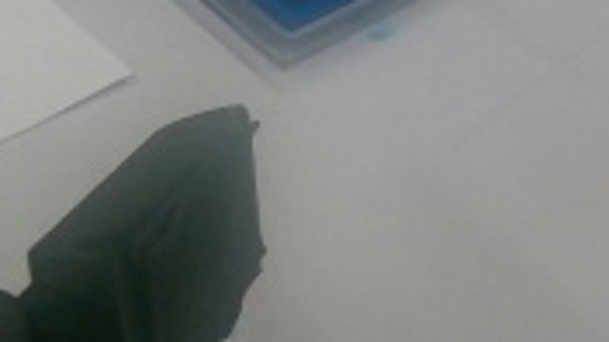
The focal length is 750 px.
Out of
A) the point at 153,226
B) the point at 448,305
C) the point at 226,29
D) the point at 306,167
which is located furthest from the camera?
the point at 226,29

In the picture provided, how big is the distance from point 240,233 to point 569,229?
133mm

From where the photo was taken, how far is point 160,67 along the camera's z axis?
218mm

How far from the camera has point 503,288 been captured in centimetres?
18.8

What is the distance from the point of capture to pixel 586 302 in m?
0.188

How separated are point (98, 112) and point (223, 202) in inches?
4.85

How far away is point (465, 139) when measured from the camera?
8.58 inches

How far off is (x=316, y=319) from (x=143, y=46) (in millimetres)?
95

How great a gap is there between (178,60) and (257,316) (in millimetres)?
82

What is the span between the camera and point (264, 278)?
18.2 centimetres

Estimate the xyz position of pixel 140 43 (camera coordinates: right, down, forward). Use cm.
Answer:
(-4.5, -3.6, 22.3)

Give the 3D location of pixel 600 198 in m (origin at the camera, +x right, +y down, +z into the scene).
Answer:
(0.087, 0.009, 0.211)

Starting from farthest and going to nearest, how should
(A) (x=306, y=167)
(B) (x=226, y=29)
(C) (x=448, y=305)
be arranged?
(B) (x=226, y=29)
(A) (x=306, y=167)
(C) (x=448, y=305)

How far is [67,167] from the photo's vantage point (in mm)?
193

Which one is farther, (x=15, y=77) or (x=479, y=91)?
(x=479, y=91)

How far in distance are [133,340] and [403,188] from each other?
0.138 m

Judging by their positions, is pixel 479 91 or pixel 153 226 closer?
pixel 153 226

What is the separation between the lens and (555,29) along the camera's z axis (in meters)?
0.259

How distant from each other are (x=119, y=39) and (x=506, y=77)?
0.385 feet

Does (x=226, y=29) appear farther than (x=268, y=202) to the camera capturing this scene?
Yes

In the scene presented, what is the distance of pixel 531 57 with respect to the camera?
247mm

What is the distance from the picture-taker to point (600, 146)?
0.225 m

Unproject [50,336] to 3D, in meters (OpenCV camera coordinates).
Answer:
(-0.022, 0.014, 0.073)
